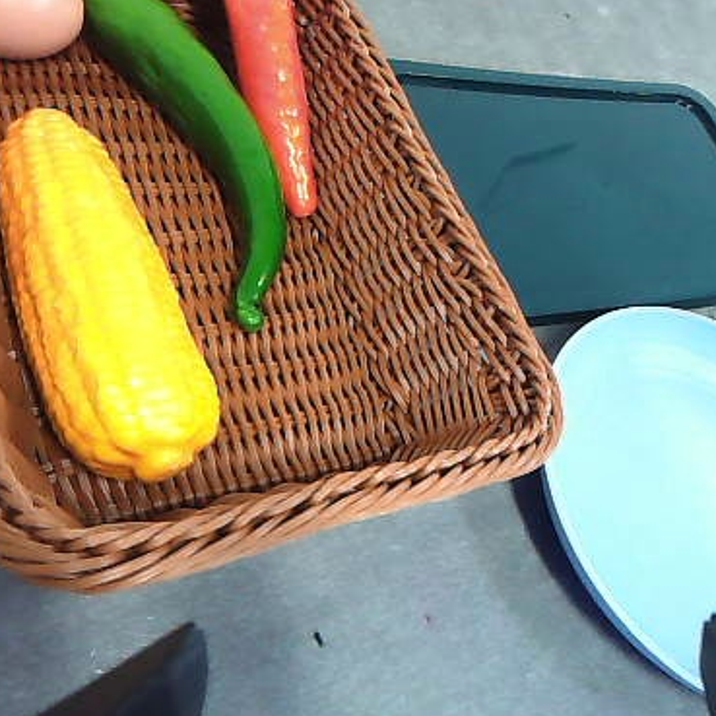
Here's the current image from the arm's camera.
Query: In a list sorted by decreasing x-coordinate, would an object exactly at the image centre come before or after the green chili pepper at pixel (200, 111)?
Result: before
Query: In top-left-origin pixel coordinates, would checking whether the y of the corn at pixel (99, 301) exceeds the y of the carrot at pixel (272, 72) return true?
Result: yes
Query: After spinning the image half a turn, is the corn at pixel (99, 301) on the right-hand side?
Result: yes
